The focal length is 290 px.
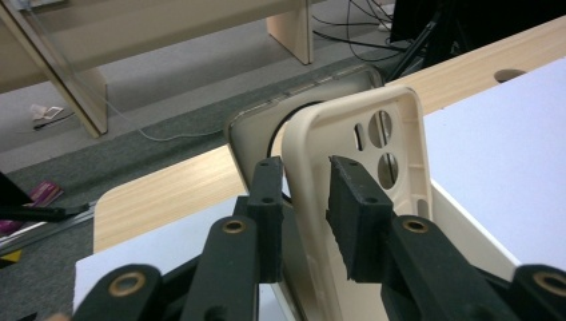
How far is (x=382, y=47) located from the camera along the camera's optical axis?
1733mm

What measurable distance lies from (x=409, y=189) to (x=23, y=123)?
220.9 cm

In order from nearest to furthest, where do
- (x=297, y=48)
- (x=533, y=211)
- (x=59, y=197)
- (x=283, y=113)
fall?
1. (x=283, y=113)
2. (x=533, y=211)
3. (x=59, y=197)
4. (x=297, y=48)

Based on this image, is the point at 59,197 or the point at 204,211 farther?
the point at 59,197

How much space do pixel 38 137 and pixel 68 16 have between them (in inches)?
30.46

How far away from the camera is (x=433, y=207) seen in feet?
0.468

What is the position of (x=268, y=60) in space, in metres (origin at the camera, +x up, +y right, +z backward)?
(0.629, -0.088, -1.823)

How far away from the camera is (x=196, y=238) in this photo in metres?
0.257

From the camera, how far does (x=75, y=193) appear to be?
1.258 metres

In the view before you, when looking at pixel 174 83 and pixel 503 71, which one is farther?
pixel 174 83

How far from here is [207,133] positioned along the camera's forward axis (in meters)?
1.421

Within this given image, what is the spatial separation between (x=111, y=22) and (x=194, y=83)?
575 millimetres

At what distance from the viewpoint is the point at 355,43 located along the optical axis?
1829mm

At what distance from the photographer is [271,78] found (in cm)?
168.3

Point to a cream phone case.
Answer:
[361, 154]

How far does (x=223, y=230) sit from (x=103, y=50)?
5.016 ft

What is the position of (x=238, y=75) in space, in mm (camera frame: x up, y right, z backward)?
(515, -269, -1749)

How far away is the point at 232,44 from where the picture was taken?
6.683 ft
